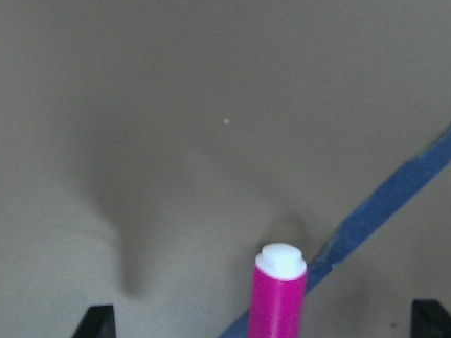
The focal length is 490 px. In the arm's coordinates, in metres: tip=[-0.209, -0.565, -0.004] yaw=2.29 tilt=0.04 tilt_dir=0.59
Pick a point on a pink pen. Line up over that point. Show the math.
Pink pen: at (273, 321)
Where the gripper would land: (259, 313)
Gap right in the image ~ 0.003 m
Gap up in the image ~ 0.007 m
Image right, in the arm's axes = (cos(yaw), sin(yaw)) = (cos(2.29), sin(2.29)) = (-0.659, 0.752)
Image up, in the arm's axes = (-sin(yaw), cos(yaw)) = (-0.752, -0.659)
Move = gap right * image right + gap up * image up = 0.003 * (-0.659, 0.752) + 0.007 * (-0.752, -0.659) = (-0.007, -0.002) m
Target = tip + move = (-0.209, -0.565) + (-0.007, -0.002) = (-0.216, -0.567) m
Distance to move = sqrt((-0.007)**2 + (-0.002)**2) = 0.007 m
Already lined up (within 0.02 m)? 0.007 < 0.02, so yes
